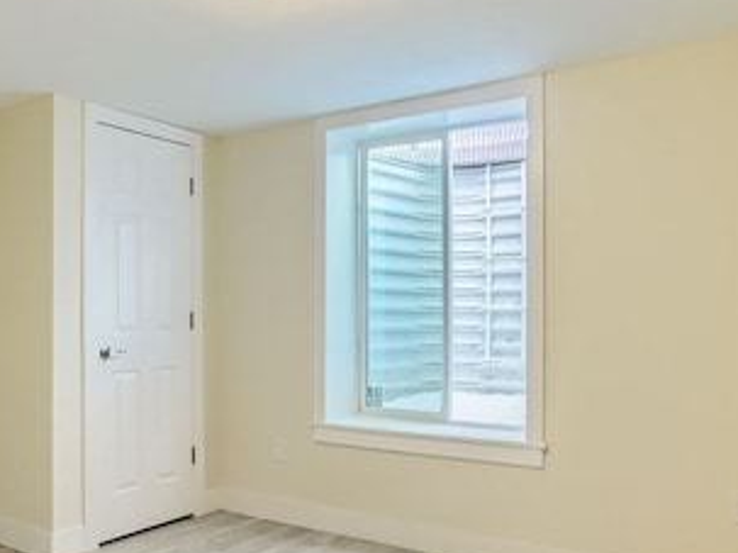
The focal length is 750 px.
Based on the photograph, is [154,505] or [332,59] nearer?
[332,59]

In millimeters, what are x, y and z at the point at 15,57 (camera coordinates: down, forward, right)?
(-871, 2967, -1415)

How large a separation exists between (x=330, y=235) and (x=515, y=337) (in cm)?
110

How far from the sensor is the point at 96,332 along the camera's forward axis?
3.61m

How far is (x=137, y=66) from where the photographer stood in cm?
314

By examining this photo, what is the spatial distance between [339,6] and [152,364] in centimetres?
220

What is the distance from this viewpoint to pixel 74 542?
11.2 feet

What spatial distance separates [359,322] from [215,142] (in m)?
1.36

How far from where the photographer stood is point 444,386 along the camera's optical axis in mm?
3860

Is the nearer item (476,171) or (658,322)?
(658,322)

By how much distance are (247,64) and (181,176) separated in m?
1.18

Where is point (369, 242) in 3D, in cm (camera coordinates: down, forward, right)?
(-18, 415, -1)

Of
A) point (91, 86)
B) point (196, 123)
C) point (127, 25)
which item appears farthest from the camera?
point (196, 123)

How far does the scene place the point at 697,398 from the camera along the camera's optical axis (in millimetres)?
2955

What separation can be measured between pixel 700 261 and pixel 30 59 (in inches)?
109

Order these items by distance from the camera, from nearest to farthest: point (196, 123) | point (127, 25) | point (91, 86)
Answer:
point (127, 25) → point (91, 86) → point (196, 123)

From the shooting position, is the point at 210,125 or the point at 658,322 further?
the point at 210,125

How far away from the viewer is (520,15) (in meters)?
2.69

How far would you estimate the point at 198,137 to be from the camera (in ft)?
14.0

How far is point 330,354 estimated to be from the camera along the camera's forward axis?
13.1 feet

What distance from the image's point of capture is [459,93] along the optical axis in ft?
11.7

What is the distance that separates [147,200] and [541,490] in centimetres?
243

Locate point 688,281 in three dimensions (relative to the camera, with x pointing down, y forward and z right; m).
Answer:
(0.03, 3.00, 1.23)
